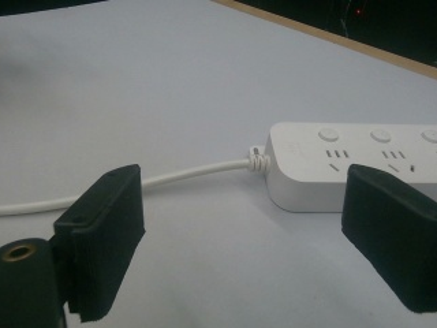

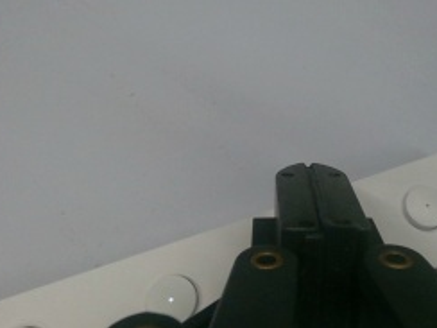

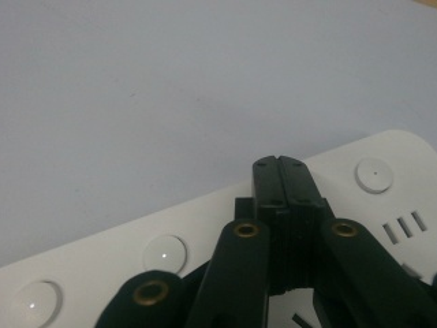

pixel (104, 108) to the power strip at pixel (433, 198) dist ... 0.164 metres
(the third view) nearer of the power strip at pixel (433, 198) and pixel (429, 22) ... the power strip at pixel (433, 198)
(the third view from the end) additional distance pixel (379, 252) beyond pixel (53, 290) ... 0.033 metres
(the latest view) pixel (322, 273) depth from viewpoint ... 0.069 metres
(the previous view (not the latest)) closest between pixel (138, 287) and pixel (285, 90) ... pixel (138, 287)
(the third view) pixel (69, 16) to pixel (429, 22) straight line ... 0.239 metres
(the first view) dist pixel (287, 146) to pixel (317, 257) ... 0.077 metres
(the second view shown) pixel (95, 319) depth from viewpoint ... 0.112 metres
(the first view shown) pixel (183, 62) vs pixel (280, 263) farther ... pixel (183, 62)
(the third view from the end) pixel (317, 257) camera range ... 0.185 metres
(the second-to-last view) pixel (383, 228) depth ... 0.117 metres
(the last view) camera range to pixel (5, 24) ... 0.200 metres
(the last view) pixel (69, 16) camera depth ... 0.201 metres
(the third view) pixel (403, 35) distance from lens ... 0.184 metres
